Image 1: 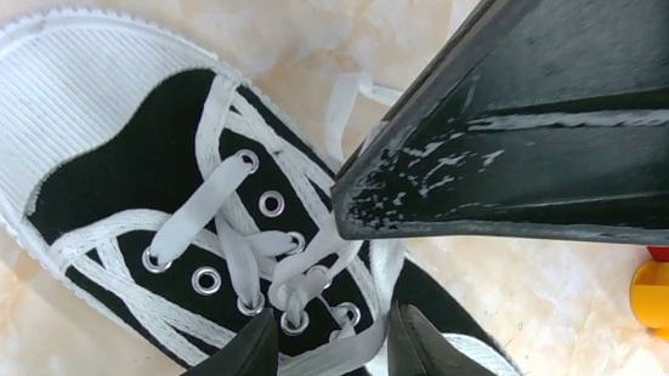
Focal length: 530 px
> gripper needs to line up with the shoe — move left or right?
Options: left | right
left
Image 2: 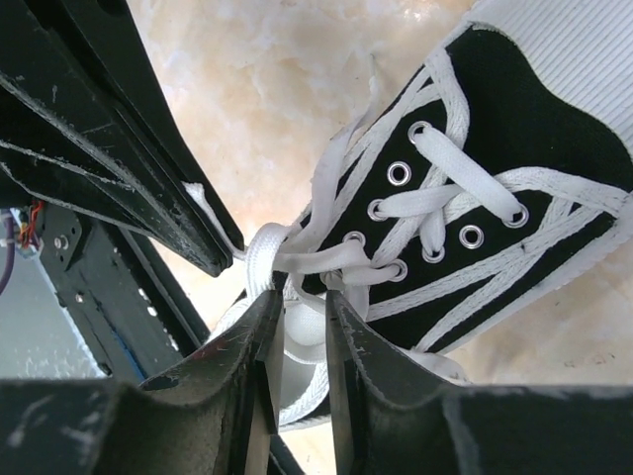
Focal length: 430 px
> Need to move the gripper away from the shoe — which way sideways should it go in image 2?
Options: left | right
left
